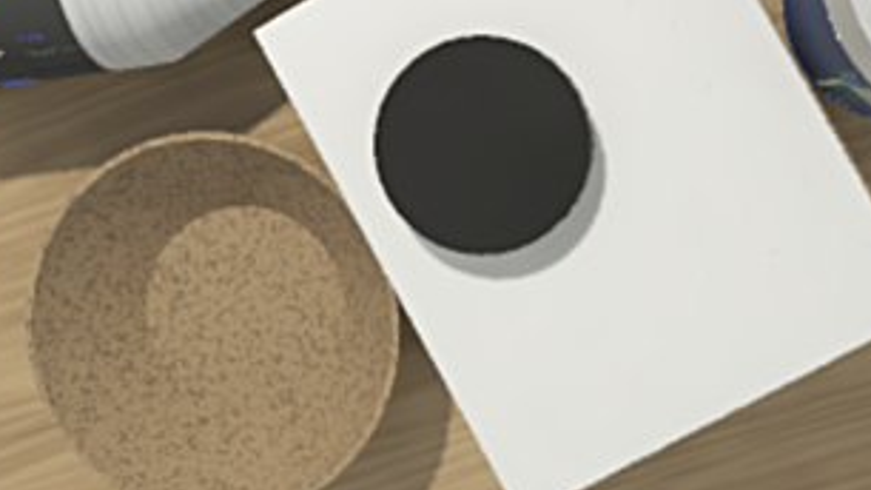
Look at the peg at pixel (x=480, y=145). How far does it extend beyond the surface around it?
0.8 centimeters
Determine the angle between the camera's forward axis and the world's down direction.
13°
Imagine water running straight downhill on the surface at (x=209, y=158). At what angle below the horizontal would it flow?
56°
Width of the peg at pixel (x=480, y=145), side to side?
5.0 centimeters
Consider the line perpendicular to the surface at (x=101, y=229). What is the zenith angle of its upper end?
54°
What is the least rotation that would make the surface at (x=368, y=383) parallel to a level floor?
55°
